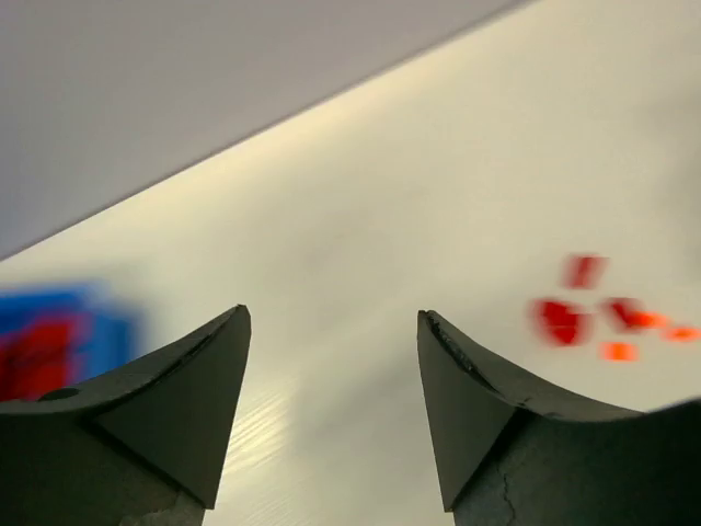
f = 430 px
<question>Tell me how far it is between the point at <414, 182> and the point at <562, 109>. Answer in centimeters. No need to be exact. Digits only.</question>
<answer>21</answer>
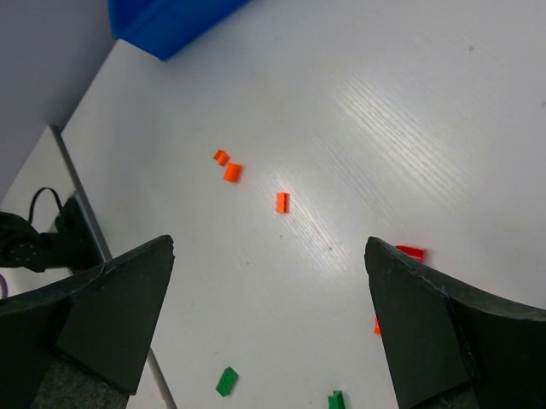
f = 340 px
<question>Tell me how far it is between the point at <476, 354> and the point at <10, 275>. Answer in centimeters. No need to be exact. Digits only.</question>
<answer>96</answer>
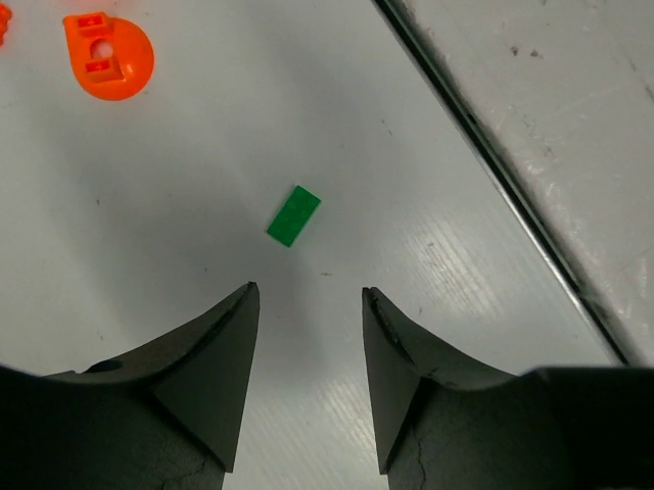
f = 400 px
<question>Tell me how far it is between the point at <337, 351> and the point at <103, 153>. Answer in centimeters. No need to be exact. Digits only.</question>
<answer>18</answer>
